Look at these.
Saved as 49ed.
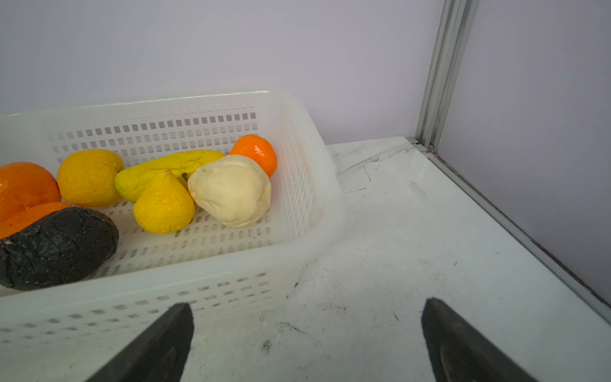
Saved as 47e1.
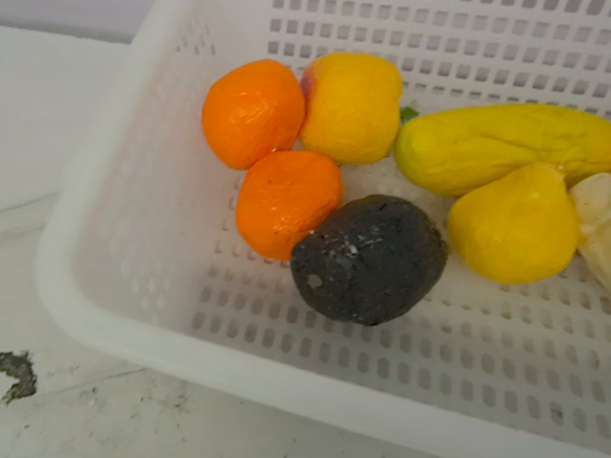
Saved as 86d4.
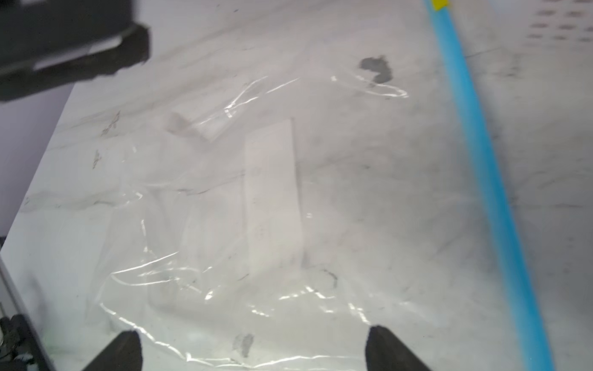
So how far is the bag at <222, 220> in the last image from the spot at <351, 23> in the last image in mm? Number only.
213
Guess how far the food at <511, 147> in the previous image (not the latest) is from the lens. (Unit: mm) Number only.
331
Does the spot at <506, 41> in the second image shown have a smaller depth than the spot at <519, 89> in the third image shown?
No
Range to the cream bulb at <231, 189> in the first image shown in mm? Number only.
220
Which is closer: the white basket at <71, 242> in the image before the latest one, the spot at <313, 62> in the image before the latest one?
white basket at <71, 242> in the image before the latest one
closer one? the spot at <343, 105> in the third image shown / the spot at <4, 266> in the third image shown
spot at <343, 105> in the third image shown
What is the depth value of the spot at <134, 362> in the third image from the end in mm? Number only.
68
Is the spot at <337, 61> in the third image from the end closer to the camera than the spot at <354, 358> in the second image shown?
No
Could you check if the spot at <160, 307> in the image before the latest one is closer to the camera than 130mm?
No
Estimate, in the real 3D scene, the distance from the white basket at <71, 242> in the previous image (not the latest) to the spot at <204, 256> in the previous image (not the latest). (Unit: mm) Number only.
126
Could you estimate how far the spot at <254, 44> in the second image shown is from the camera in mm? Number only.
363
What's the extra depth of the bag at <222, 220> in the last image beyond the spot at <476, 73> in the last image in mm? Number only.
52
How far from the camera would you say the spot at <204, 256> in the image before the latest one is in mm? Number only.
315
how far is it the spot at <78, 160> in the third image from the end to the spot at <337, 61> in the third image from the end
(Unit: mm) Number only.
353
